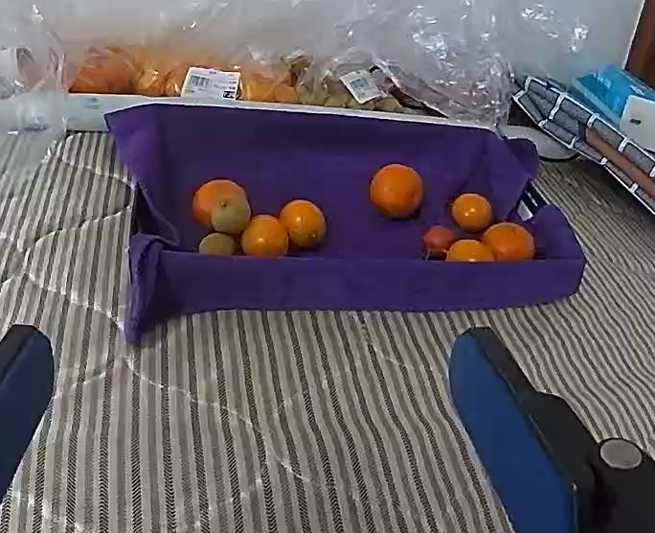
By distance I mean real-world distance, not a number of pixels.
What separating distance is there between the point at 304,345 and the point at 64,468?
0.160 m

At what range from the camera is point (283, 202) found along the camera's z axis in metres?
0.461

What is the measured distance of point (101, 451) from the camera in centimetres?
27.3

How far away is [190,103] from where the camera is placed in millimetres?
519

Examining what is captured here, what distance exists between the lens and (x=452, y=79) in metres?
0.584

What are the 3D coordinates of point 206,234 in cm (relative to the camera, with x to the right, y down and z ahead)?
(-8.6, -2.2, 41.3)

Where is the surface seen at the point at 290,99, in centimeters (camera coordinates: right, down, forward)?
(-3.6, -16.9, 57.8)

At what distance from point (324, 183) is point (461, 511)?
295 millimetres

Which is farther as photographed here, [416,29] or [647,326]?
[416,29]

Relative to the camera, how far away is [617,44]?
2.475ft

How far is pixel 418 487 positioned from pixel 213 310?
6.60 inches

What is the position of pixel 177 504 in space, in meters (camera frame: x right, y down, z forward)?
(-0.068, 0.117, 0.261)

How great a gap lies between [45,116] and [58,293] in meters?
0.198

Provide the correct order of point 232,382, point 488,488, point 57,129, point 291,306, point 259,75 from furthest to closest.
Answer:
point 259,75, point 57,129, point 291,306, point 232,382, point 488,488

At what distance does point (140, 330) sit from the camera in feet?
1.079

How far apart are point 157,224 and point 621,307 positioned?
366 mm

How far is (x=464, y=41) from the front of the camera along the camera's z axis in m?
0.573

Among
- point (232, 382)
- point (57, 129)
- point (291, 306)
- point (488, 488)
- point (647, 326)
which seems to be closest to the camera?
point (488, 488)

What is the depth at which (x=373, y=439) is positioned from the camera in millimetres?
313

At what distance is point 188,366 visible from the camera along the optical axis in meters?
0.329

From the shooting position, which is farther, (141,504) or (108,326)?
(108,326)

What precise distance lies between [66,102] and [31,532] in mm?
377

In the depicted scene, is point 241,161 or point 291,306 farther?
point 241,161
